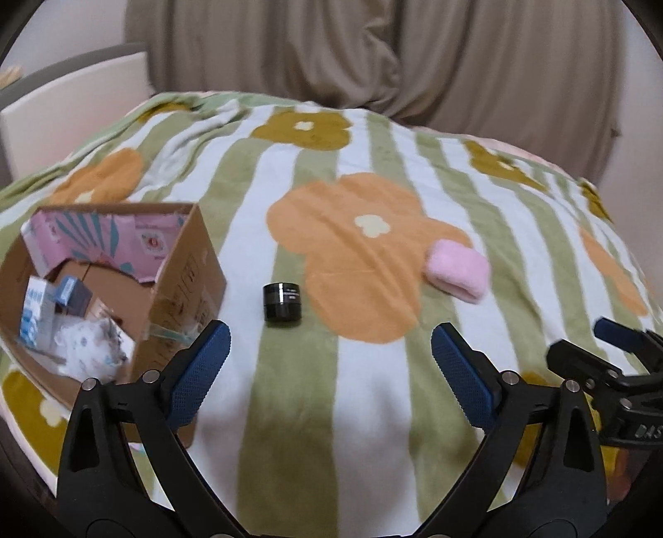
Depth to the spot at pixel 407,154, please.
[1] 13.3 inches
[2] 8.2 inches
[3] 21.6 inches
[3] 21.6 inches

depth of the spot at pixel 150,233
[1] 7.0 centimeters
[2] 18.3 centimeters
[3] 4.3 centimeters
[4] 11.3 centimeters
[2] 18.3 centimeters

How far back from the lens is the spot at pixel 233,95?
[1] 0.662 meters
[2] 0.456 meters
[1] 0.662 meters

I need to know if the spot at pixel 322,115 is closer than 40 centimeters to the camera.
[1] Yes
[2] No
[2] No

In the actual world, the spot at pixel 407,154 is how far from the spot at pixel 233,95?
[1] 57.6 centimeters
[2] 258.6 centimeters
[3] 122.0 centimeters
[1] 57.6 centimeters

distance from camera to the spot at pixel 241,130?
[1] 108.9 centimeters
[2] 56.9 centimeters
[2] 56.9 centimeters

